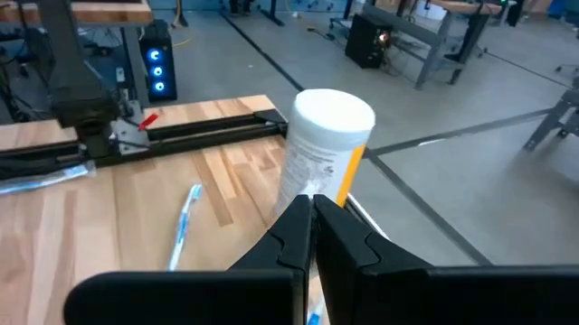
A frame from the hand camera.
Input: Depth check: which is nearer the camera, the spot at column 66, row 139 or the spot at column 526, row 186?
Output: The spot at column 66, row 139
Input: For this image, determine the depth of the spot at column 422, row 138. Report lengths in metres.
Output: 2.37 m
Input: Is the spot at column 470, row 251 in front of the spot at column 185, row 32, as seen from the camera? Reply YES or NO.
Output: YES
Input: The spot at column 281, row 97 closer than 5.4 m to the lens? Reply YES or NO.
Output: YES
Input: depth of the spot at column 497, row 183
Report lengths in metres.
Output: 2.04 m
Input: Now find how far the spot at column 497, row 183 is from the spot at column 185, row 32. Report lengths in metres.
Output: 3.59 m
